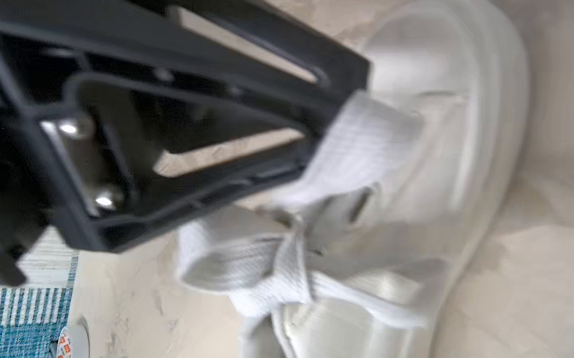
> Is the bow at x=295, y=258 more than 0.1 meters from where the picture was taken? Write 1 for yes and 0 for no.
1
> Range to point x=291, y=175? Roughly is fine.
0.10 meters
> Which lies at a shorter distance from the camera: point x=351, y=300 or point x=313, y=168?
point x=313, y=168
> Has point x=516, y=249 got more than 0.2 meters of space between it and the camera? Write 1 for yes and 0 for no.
0
